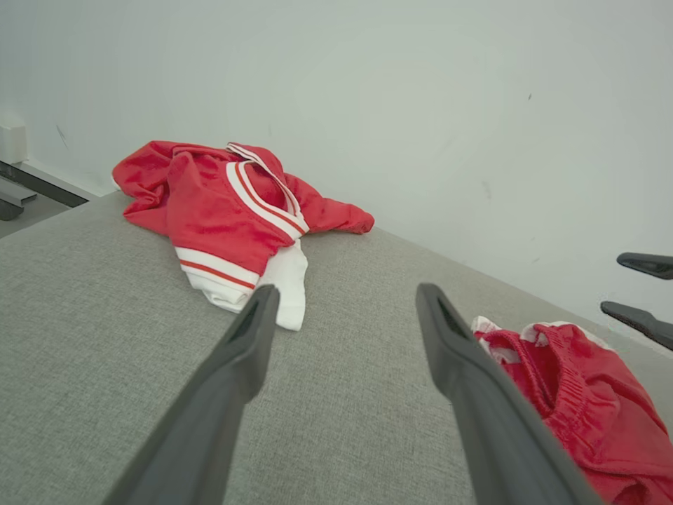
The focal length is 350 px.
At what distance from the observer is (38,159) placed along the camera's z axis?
0.752 m

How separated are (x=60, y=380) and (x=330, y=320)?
0.159 m

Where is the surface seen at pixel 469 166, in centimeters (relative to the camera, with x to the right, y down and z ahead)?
(22.7, -14.7, 58.9)

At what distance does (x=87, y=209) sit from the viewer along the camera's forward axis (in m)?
0.298

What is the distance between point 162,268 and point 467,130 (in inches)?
20.16

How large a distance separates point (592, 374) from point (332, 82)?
20.78 inches

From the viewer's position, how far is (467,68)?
0.528 metres

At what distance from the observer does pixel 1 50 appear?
2.112 feet

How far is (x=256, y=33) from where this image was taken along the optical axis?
1.817 feet

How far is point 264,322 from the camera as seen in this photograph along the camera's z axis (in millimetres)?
88

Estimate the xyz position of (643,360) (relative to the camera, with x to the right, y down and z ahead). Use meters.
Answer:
(0.364, 0.128, 0.400)

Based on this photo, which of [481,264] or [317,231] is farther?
[481,264]

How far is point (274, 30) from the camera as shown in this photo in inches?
21.57

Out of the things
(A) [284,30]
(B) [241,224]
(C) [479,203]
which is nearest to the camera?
(B) [241,224]

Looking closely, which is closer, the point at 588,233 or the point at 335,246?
the point at 335,246

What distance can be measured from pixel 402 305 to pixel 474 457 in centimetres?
24.1

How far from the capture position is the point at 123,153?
0.701 m

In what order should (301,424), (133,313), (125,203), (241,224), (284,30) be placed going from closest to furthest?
1. (301,424)
2. (133,313)
3. (241,224)
4. (125,203)
5. (284,30)

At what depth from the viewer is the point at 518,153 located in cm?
56.8

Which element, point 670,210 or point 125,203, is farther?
point 670,210

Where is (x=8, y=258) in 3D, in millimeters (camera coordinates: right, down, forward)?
(-219, 4, 223)

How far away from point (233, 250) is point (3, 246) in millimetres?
162

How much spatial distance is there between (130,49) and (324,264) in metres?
0.594
